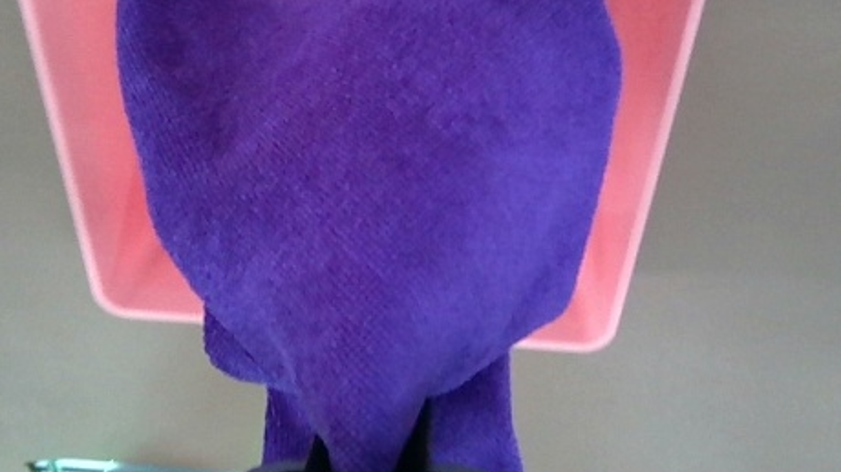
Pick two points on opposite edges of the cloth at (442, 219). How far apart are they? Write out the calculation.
True span ≈ 10.1 cm
Edges: (203, 301), (606, 164)
Span in the image = √((606 − 203)² + (301 − 164)²) = 426 px
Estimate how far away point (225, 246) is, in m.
0.153
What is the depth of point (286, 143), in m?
0.154
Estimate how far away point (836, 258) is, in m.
0.420
